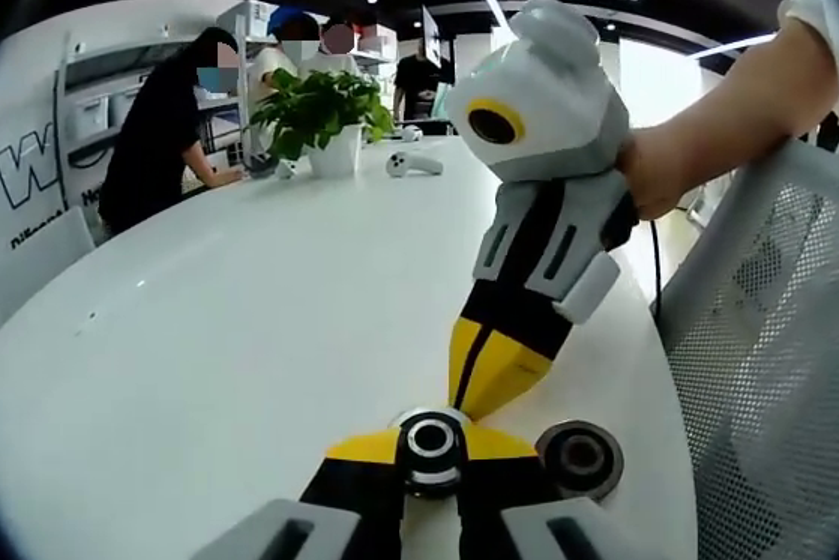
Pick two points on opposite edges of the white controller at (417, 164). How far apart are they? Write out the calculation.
Physical size: about 12.1 cm
Edges: (387, 164), (442, 164)
Size in pixels = 442 - 387 = 55 px
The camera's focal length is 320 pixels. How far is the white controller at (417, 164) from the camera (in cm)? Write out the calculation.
Distance = focal length * physical size / size in pixels = 320 * 12.1 / 55 = 70.4 cm
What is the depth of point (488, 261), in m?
0.158
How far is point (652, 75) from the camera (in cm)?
370.7
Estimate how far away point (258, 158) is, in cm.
90.1
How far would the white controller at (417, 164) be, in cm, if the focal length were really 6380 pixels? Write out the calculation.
Distance = focal length * physical size / size in pixels = 6380 * 12.1 / 55 = 1403.6 cm
